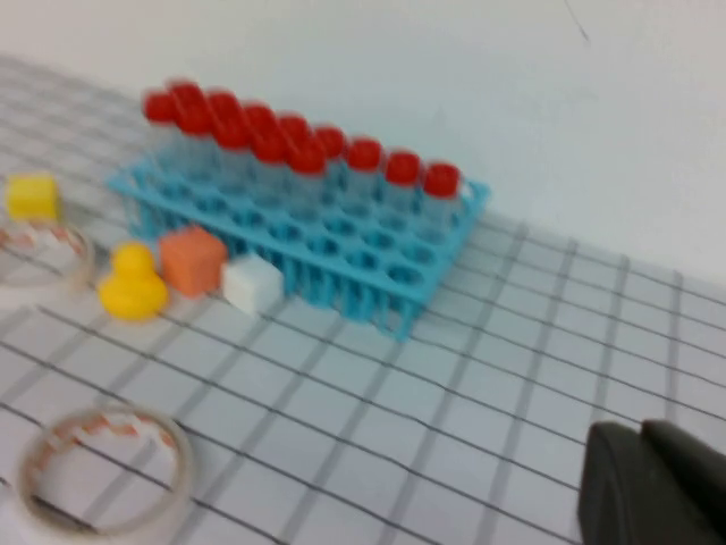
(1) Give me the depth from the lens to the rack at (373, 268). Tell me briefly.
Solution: I'd estimate 52.3 centimetres.
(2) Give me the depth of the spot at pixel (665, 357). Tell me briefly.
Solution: I'd estimate 56.6 centimetres.
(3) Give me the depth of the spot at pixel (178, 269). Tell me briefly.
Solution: I'd estimate 51.5 centimetres.
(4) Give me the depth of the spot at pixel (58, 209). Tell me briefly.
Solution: I'd estimate 57.7 centimetres.
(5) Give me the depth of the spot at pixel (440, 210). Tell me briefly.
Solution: I'd estimate 52.9 centimetres.
